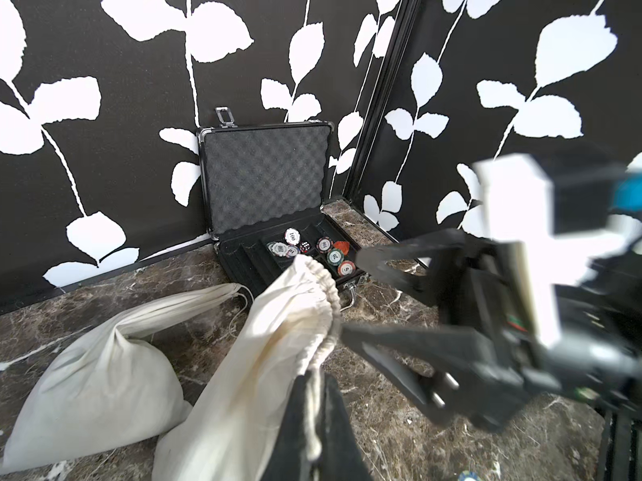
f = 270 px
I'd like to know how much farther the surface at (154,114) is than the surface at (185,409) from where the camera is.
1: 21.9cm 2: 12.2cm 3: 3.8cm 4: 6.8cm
4: 6.8cm

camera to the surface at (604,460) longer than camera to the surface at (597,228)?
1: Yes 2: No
1: Yes

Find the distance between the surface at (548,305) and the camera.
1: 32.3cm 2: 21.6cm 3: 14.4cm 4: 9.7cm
3: 14.4cm

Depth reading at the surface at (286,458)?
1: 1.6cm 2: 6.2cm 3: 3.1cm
2: 6.2cm

